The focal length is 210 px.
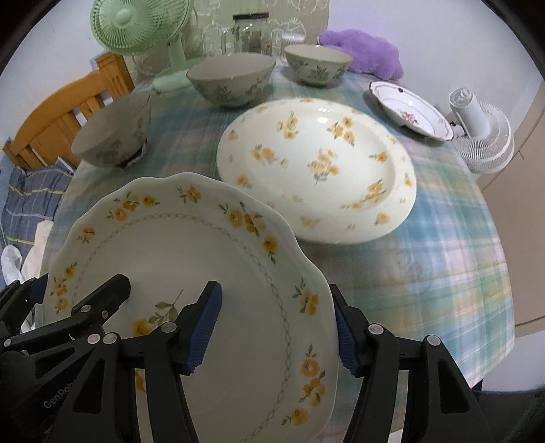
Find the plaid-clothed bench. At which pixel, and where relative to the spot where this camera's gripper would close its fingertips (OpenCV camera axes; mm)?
[442, 258], offset (188, -9, 43)

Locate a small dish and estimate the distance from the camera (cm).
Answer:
(408,109), 29.2 cm

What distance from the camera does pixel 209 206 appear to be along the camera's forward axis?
0.416 feet

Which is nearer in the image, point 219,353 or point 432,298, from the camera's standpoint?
point 219,353

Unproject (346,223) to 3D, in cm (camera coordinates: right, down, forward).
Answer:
(5.7, -0.8, 15.3)

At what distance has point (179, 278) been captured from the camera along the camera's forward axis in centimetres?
12.6

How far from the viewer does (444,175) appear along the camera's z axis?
22.5 centimetres

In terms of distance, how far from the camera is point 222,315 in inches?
4.56

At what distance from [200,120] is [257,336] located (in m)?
0.288

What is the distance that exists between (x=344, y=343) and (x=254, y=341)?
52 millimetres

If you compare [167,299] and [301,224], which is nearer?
[167,299]

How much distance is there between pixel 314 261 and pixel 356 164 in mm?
123

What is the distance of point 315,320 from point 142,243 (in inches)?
4.90

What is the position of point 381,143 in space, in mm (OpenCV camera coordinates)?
(127, -102, 201)

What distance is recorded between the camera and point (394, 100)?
0.297 meters

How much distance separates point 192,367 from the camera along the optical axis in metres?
0.063

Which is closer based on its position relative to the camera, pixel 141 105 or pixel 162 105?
pixel 141 105

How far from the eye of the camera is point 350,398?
122 mm

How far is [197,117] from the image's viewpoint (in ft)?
0.876

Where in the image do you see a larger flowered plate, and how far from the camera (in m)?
[316, 167], 0.212 m
